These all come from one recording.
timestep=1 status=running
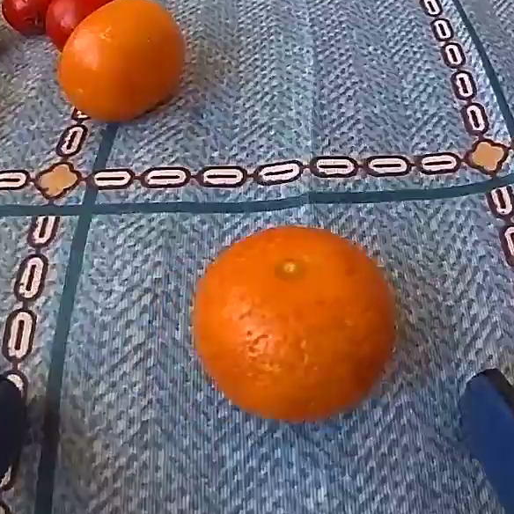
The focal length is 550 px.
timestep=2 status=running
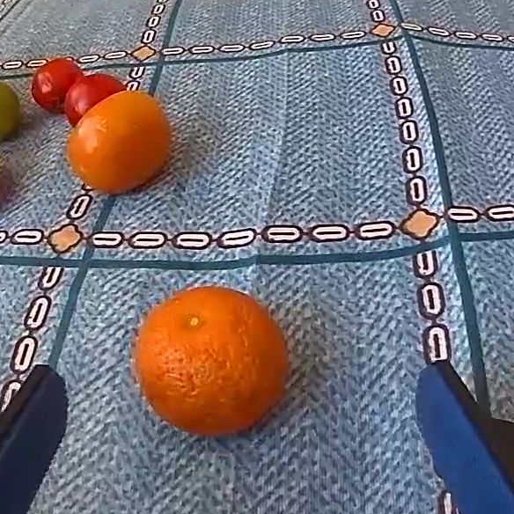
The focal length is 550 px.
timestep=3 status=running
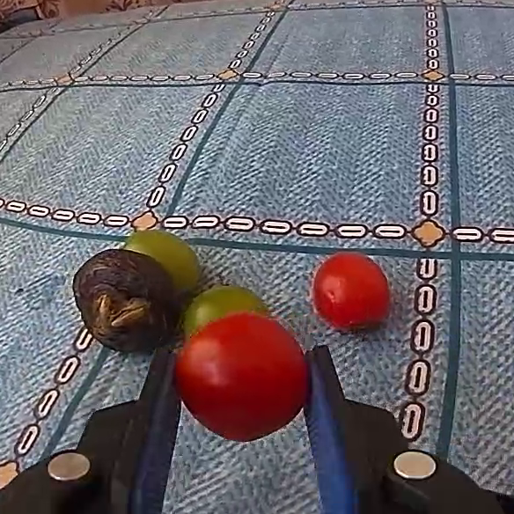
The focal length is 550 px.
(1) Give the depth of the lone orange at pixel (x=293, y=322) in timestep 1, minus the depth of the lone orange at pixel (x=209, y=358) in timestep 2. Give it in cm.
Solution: -3.2 cm
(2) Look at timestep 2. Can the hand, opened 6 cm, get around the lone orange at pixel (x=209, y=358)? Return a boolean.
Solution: true
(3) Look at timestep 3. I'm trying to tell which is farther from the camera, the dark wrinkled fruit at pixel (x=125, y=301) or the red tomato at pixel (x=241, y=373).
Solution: the dark wrinkled fruit
